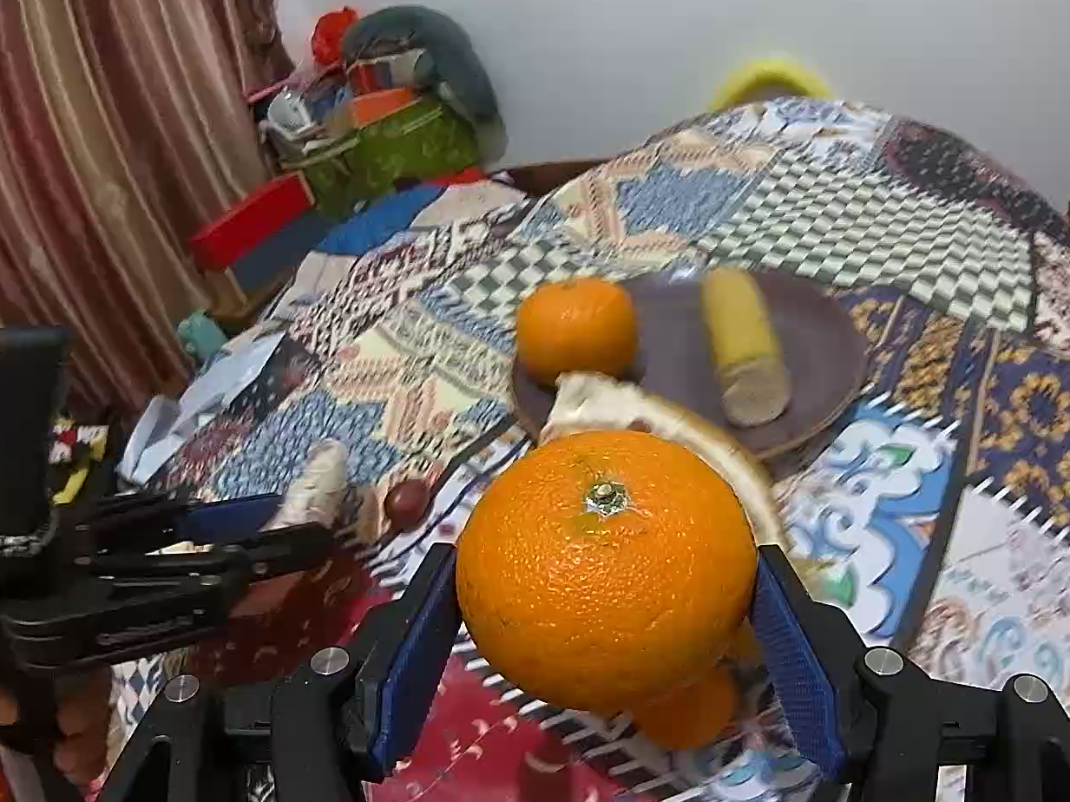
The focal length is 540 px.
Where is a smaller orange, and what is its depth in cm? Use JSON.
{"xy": [571, 325], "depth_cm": 26.2}
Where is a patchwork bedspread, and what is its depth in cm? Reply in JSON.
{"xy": [1009, 505], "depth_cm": 18.2}
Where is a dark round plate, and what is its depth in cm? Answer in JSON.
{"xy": [822, 345], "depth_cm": 27.0}
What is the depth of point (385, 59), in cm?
129.0
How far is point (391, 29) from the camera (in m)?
1.23
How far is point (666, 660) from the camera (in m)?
0.09
